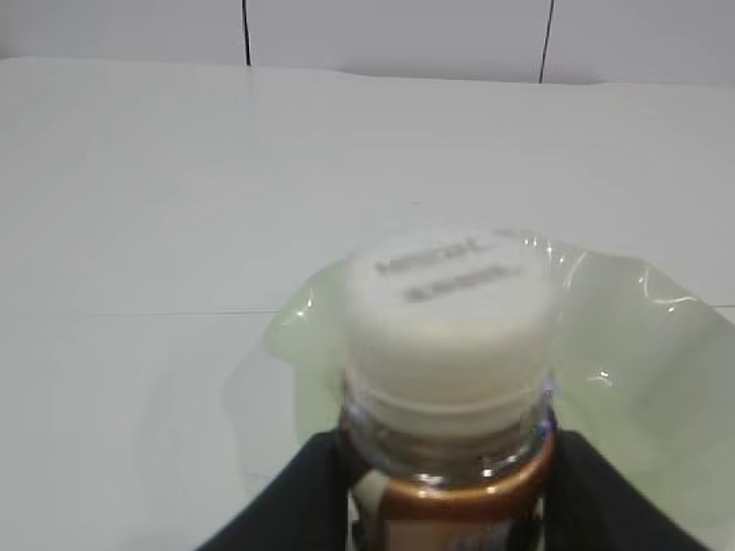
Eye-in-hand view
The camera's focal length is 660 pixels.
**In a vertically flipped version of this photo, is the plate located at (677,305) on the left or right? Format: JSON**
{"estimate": "right"}

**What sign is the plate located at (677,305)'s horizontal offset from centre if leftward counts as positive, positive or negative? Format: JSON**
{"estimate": "negative"}

